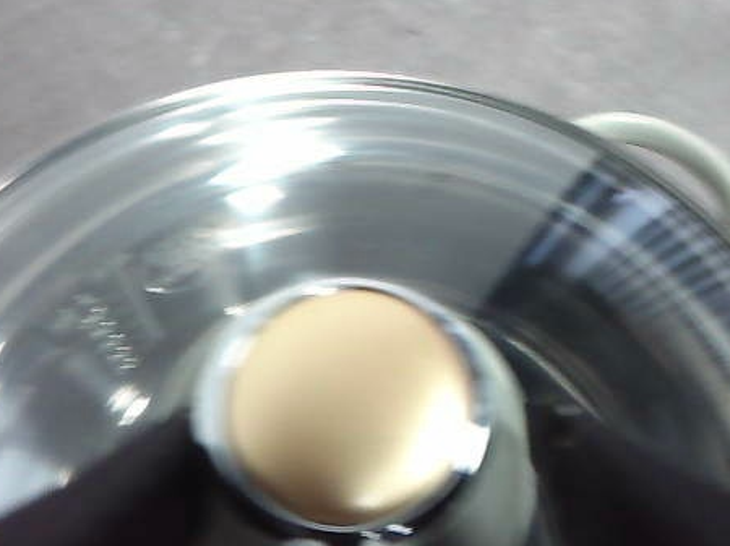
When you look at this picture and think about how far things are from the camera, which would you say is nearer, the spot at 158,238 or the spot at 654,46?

the spot at 158,238

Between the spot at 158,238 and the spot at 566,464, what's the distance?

5.3 inches

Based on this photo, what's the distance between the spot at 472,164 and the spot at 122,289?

4.3 inches

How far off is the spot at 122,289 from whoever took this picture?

8.1 inches

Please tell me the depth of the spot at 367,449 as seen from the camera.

4.6 inches

